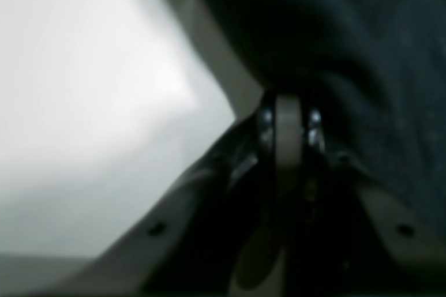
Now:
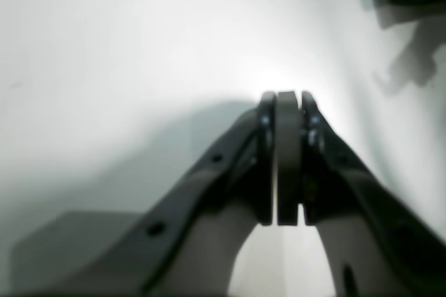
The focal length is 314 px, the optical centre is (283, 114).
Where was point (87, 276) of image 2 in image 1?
on the gripper
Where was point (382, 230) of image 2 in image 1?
on the gripper
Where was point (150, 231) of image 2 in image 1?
on the gripper
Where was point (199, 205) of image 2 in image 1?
on the gripper
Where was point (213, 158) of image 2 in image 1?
on the gripper
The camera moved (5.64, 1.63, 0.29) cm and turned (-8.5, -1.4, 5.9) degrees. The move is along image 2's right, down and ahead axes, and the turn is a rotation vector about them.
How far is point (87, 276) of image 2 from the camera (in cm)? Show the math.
Match in image 1: it moves with the camera, so can't triangulate
Estimated depth ≈ 5.2 cm
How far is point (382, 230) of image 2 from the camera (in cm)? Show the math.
Match in image 1: it moves with the camera, so can't triangulate
Estimated depth ≈ 6.2 cm
